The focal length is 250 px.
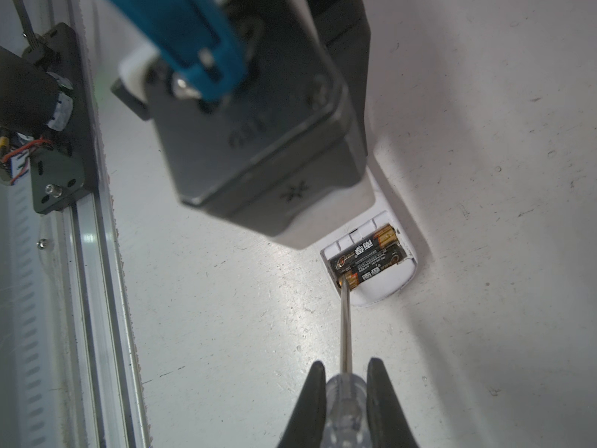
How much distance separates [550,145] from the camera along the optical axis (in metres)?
0.131

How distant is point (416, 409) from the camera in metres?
0.134

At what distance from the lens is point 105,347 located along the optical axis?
241 millimetres

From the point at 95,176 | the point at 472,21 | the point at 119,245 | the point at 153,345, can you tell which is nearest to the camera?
the point at 472,21

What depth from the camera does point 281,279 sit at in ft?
0.606

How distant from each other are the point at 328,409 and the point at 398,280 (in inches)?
3.49

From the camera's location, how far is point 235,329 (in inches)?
7.58

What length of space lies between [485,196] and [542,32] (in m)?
0.111

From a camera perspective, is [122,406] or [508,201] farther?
[122,406]

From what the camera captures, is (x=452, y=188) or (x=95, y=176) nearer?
(x=452, y=188)

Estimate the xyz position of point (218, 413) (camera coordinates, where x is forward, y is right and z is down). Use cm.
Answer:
(18.5, -5.7, 12.9)

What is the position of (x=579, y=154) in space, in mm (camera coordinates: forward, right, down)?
(124, 165, -40)

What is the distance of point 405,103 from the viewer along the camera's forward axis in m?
0.172

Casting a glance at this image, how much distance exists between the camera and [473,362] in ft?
0.415

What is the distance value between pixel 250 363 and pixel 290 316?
4.4cm

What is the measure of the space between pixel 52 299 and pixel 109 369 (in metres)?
0.097

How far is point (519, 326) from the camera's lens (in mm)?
120

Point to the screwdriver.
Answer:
(346, 329)
